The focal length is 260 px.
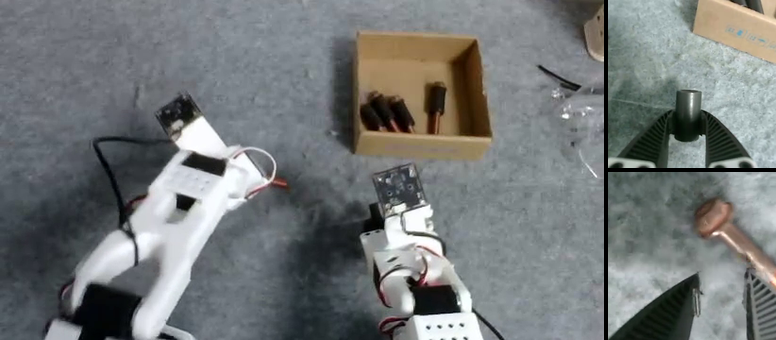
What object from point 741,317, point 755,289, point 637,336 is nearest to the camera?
point 637,336

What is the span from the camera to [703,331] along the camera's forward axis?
0.139m

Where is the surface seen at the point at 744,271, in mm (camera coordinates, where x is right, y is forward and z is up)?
(27, 133, -8)

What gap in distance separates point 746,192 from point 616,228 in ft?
0.201

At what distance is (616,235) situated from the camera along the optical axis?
11.8 centimetres

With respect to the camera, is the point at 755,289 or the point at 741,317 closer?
the point at 755,289

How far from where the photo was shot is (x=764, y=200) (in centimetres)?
12.3

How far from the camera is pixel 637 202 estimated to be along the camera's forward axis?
4.53 inches

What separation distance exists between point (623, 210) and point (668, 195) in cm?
2.0

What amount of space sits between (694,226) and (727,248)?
0.020 meters

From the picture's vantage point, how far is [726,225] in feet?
0.390

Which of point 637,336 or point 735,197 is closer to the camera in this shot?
point 637,336

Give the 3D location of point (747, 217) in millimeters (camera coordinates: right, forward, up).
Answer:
(27, 125, 19)

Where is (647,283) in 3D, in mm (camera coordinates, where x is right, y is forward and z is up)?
(-21, 127, -13)

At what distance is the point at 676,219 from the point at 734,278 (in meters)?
0.042

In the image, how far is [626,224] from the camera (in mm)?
117

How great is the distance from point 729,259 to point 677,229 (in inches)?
1.19

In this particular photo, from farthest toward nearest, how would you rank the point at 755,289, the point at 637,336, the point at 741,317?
the point at 741,317
the point at 755,289
the point at 637,336

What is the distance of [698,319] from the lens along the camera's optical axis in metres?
0.136

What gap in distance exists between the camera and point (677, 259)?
12.5 cm

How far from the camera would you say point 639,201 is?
0.115m

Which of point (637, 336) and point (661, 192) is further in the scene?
point (661, 192)
